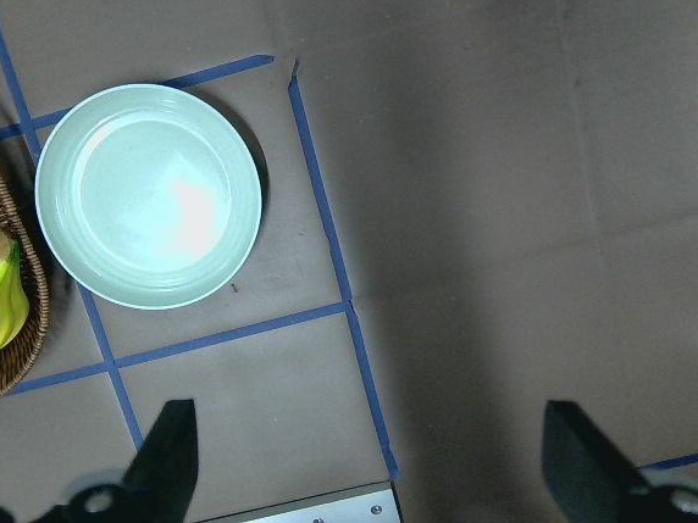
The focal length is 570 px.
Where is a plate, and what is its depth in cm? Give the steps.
Pixel: (149, 187)
Edges: (35, 196), (260, 196)
Apparent span = 260 - 35 = 225 px
Physical span ≈ 19.4 cm
Distance = focal length * physical span / apparent span = 570 * 19.4 / 225 = 49.1 cm
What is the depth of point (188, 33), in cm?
48.8
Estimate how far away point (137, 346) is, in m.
0.539
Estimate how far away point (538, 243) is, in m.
0.523
